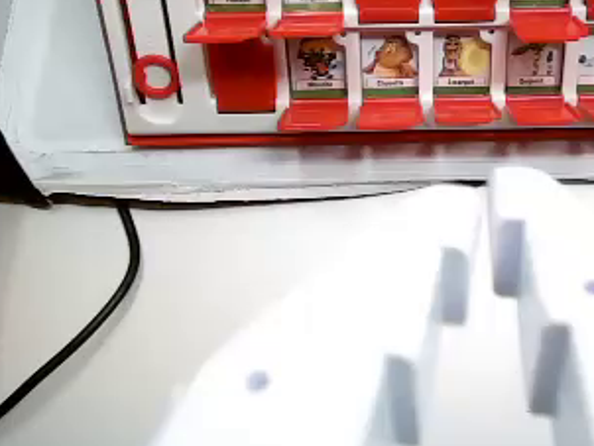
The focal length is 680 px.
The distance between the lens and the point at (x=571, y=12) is 259 mm.
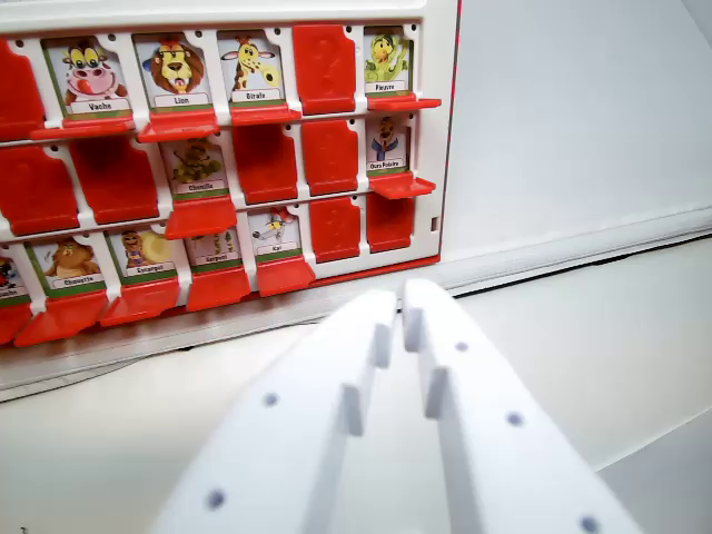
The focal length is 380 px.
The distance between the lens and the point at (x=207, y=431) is 202 mm.
